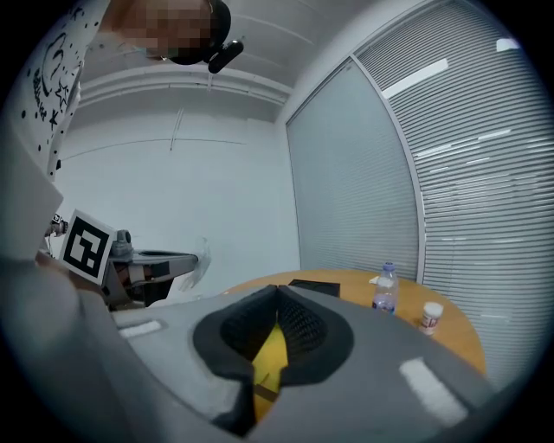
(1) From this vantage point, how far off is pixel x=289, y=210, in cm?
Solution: 149.6
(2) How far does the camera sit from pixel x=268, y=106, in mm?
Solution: 1742
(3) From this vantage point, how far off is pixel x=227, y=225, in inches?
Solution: 52.7
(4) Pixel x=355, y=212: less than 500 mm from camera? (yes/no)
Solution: No
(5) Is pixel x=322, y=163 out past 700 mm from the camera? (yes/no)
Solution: Yes
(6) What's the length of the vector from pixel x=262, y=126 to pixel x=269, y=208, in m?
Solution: 1.221
